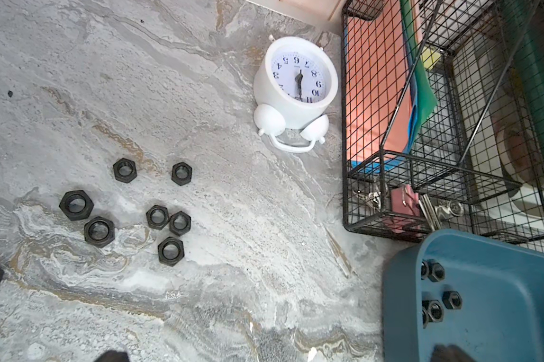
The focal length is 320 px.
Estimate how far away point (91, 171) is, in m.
0.273
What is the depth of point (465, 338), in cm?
34.3
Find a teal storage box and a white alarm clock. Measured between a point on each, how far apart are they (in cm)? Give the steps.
Teal storage box: at (527, 328), depth ≈ 37.6 cm
White alarm clock: at (296, 82), depth ≈ 34.6 cm
Difference in the image plane ≈ 38.1 cm
Depth difference = 37.6 - 34.6 = 3.0 cm
Distance = sqrt(difference in the image plane^2 + depth difference^2) = sqrt(38.1^2 + 3.0^2) = 38.2 cm
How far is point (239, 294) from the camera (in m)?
0.282
